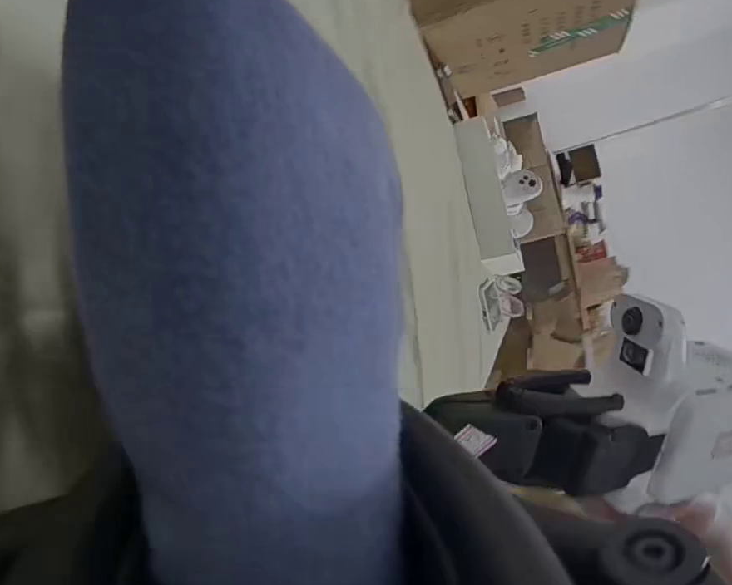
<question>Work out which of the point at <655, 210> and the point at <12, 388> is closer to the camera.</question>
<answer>The point at <12, 388>.</answer>
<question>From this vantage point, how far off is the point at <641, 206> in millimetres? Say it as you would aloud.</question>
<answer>Three thousand sixty-nine millimetres.</answer>
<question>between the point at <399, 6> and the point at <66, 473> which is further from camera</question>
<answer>The point at <399, 6>.</answer>
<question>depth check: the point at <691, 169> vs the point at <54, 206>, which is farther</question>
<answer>The point at <691, 169>.</answer>
